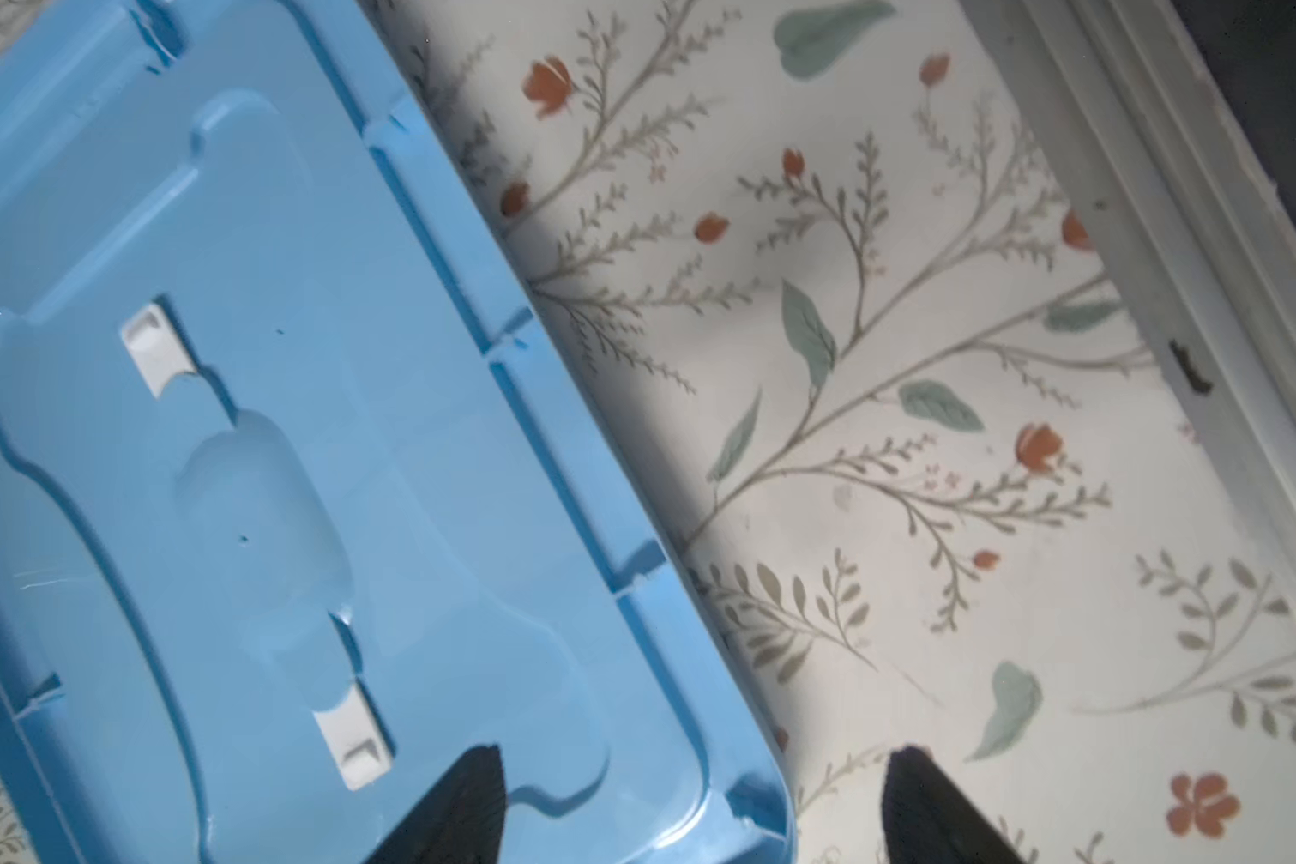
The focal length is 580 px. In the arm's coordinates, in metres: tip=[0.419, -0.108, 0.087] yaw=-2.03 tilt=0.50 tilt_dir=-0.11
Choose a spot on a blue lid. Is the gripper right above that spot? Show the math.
Blue lid: pixel (282, 547)
Where the gripper would land: (736, 636)
Error right in the image ≈ -0.148 m
Error up in the image ≈ 0.020 m
Image right, in the arm's axes = (cos(yaw), sin(yaw)) = (cos(-2.03), sin(-2.03)) = (-0.443, -0.896)
Image up, in the arm's axes = (-sin(yaw), cos(yaw)) = (0.896, -0.443)
Move = error right · image right + error up · image up = -0.148 · (-0.443, -0.896) + 0.020 · (0.896, -0.443) = (0.083, 0.124) m
Target = tip + move = (0.419, -0.108) + (0.083, 0.124) = (0.502, 0.016) m
Length of the move = √(0.083² + 0.124²) = 0.149 m
Lined up (within 0.02 m)? 0.149 ≥ 0.02, so no
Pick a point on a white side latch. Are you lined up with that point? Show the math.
White side latch: pixel (357, 745)
Where the gripper would land: (736, 636)
Error right in the image ≈ -0.122 m
Error up in the image ≈ -0.039 m
Image right, in the arm's axes = (cos(yaw), sin(yaw)) = (cos(-2.03), sin(-2.03)) = (-0.443, -0.896)
Image up, in the arm's axes = (-sin(yaw), cos(yaw)) = (0.896, -0.443)
Move = error right · image right + error up · image up = -0.122 · (-0.443, -0.896) + (-0.039) · (0.896, -0.443) = (0.019, 0.127) m
Target = tip + move = (0.419, -0.108) + (0.019, 0.127) = (0.438, 0.019) m
Length of the move = √(0.019² + 0.127²) = 0.128 m
Lined up (within 0.02 m)? 0.128 ≥ 0.02, so no
